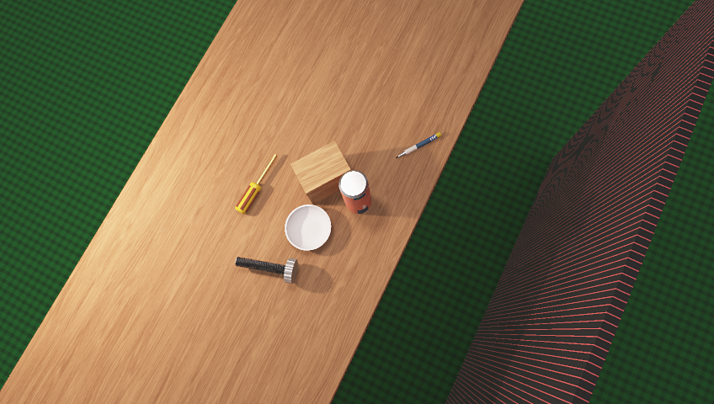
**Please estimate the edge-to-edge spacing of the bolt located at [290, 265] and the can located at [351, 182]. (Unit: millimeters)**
142

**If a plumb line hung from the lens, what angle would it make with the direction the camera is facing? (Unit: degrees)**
15

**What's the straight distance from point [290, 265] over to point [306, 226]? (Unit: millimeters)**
95

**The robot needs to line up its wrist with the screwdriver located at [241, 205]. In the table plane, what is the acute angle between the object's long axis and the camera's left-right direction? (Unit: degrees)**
60

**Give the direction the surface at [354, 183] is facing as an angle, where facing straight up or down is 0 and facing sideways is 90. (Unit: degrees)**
0

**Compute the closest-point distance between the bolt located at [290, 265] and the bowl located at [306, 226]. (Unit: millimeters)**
20

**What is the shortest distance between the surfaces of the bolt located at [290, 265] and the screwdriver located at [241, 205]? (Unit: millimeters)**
89

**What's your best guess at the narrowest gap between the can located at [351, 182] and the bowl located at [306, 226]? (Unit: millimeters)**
41

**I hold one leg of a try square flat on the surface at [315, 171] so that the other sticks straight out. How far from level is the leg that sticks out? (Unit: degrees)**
90

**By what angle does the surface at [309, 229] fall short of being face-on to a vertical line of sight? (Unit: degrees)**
0

